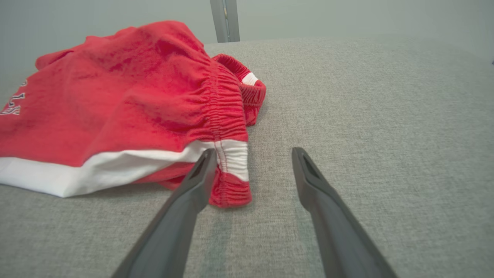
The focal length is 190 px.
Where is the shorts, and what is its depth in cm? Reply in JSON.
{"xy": [127, 100], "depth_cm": 11.0}
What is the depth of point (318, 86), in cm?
20.5
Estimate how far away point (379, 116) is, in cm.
16.9
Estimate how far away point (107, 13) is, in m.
0.56
